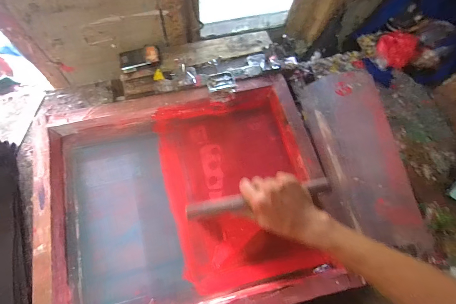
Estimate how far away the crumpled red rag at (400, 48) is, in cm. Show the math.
Edge pixels: (376, 50), (419, 50)
Actual span ≈ 11.0 cm
Span in the image = 419 - 376 = 43 px
Focal length ≈ 240 px
Depth = focal length × actual span / span in the image = 240 × 11.0 / 43 = 61.4 cm
